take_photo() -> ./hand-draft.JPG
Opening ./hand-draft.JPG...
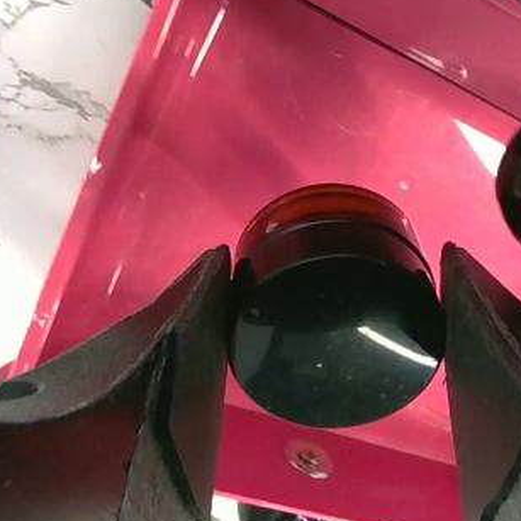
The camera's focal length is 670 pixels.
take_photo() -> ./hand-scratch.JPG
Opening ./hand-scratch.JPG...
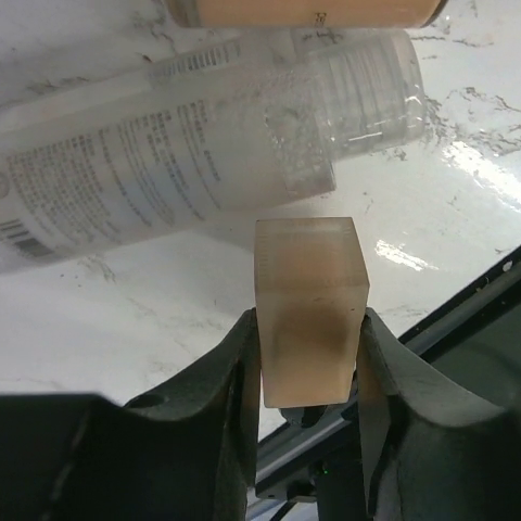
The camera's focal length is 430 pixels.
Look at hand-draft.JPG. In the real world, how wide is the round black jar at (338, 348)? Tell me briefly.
Maybe 40 millimetres.
